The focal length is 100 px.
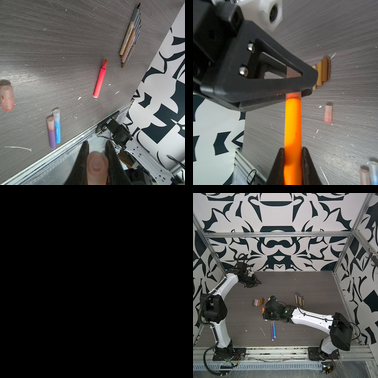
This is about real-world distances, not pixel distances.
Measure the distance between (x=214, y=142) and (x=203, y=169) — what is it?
0.12 metres

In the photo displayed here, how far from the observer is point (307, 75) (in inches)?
3.55

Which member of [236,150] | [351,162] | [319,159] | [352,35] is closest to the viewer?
[351,162]

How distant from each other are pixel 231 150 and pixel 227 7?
670 mm

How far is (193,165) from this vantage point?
1.635 feet

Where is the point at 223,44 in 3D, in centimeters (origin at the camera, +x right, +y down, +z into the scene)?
(-4.5, -3.3, 8.2)

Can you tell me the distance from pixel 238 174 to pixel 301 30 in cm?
67.5

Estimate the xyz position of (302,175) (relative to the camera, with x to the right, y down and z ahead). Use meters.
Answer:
(0.012, 0.054, 0.071)

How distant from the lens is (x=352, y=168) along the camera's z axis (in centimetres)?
19.5

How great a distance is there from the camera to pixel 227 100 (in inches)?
2.98

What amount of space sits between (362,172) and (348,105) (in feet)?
0.38

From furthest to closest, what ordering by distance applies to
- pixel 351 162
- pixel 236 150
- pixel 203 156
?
pixel 236 150, pixel 203 156, pixel 351 162

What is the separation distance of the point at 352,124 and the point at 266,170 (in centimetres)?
35.5

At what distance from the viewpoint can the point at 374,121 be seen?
17.7 cm

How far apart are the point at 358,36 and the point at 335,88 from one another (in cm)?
11.1

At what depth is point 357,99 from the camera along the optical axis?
20.0 centimetres

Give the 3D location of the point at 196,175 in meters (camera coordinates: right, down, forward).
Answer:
(-0.397, 0.352, 0.505)

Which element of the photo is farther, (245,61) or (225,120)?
(225,120)

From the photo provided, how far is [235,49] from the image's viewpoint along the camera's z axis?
0.08 meters

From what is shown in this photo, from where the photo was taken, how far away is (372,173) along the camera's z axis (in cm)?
17.0

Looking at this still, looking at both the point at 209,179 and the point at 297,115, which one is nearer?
the point at 297,115

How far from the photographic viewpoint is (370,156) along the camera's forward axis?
177mm
